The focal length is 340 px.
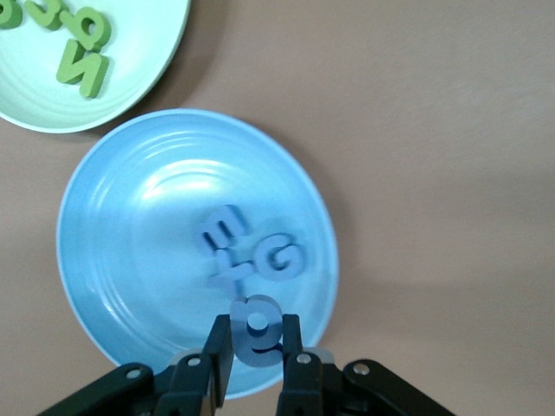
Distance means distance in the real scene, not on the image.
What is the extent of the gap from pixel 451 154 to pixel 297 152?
99mm

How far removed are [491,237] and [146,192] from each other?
0.243 metres

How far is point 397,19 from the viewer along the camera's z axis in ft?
0.675

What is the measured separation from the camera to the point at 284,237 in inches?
9.15

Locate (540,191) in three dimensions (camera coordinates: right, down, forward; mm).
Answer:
(161, -11, 205)

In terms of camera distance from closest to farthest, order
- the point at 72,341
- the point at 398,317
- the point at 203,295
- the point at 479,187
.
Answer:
the point at 479,187 < the point at 398,317 < the point at 203,295 < the point at 72,341

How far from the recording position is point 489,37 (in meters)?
0.198

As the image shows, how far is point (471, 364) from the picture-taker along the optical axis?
8.93 inches

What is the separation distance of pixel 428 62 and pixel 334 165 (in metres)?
0.085

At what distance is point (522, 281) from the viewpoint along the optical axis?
214 millimetres

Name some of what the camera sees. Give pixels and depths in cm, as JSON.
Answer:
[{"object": "blue letter", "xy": [257, 329], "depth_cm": 15.4}]

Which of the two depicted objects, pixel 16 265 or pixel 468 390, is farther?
pixel 16 265

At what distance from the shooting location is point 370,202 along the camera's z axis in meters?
0.225

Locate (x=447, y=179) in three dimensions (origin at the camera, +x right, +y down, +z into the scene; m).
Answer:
(0.108, -0.019, 0.214)

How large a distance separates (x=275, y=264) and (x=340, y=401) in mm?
136

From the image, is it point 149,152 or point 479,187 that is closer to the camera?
point 479,187

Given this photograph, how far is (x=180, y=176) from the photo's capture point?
24.9 cm

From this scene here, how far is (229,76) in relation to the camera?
23.1 centimetres
